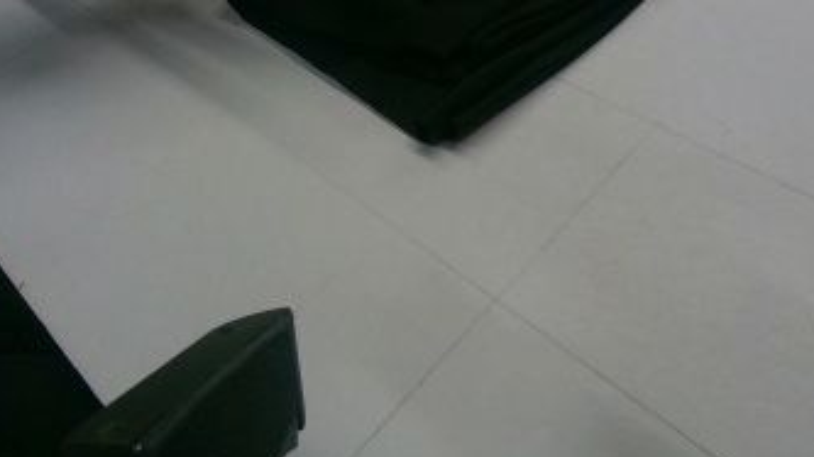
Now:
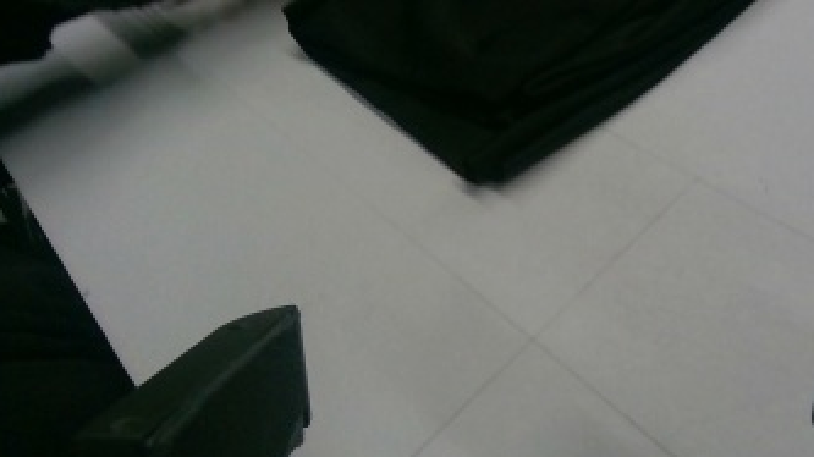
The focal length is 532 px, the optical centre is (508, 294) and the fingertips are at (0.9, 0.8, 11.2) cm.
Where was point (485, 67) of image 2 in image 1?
[430, 20]
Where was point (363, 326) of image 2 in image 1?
[320, 298]
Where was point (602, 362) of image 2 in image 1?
[568, 318]
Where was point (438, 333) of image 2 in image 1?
[399, 300]
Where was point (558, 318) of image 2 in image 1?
[521, 277]
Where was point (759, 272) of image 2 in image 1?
[723, 216]
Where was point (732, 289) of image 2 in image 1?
[697, 235]
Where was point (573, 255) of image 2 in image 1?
[533, 211]
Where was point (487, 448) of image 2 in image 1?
[456, 414]
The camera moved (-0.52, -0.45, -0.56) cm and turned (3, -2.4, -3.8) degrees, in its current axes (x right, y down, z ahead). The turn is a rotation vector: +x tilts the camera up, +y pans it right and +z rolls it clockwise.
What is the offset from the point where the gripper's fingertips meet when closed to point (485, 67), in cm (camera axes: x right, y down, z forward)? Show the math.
In image 1: (430, 20)
Lens distortion: small, but the parallax is too slight for a reliable depth
Estimated depth ≈ 22.7 cm
Right of the camera = (x - centre x) × depth / focal length = (485 - 508) × 22.7 / 532 = -1.0 cm
Down from the camera = (y - centre y) × depth / focal length = (67 - 294) × 22.7 / 532 = -9.7 cm
From the fingertips = (right, down, depth) - fingertips = (-1.0, -9.7, 22.7) - (0.9, 0.8, 11.2) = (-1.9, -10.5, 11.5) cm
Between the fingers? no
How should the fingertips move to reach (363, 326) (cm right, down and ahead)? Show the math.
In image 1: (320, 298)
Lens distortion: small
Corrected for the turn = (320, 298) rotated by (-3, 2.4, 3.8) degrees = (344, 314)
Parallax in x = 344 - 363 = -19 px
Pixels from centre = 344 - 508 = -164 px
Depth = (focal length × move right - pixels from centre × move ahead) / parallax = (532 × (-0.52) - (-164) × (-0.56)) / (-19) = (-276.64 - 91.84) / (-19) = -368.48 / (-19) = 19.4 cm
Right of the camera = (x - centre x) × depth / focal length = (363 - 508) × 19.4 / 532 = -5.3 cm
Down from the camera = (y - centre y) × depth / focal length = (326 - 294) × 19.4 / 532 = 1.2 cm
From the fingertips = (right, down, depth) - fingertips = (-5.3, 1.2, 19.4) - (0.9, 0.8, 11.2) = (-6.2, 0.4, 8.2) cm
Between the fingers? no
